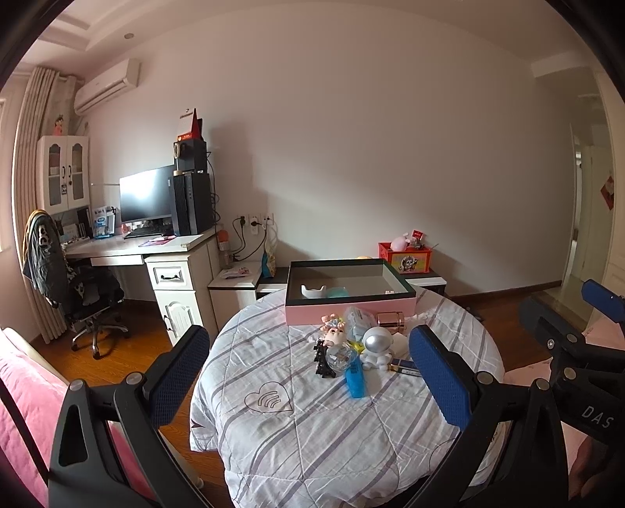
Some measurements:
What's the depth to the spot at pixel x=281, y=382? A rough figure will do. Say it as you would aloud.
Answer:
One foot.
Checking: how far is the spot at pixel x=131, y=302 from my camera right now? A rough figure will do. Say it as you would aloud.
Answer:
Six feet.
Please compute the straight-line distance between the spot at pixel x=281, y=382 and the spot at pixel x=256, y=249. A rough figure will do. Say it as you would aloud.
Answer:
Four feet.
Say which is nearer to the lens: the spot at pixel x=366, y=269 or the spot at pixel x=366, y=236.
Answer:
The spot at pixel x=366, y=269.
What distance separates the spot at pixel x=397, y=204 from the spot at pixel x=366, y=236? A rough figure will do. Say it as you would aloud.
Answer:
One foot.
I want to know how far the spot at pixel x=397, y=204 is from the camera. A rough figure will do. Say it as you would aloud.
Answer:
Five feet.
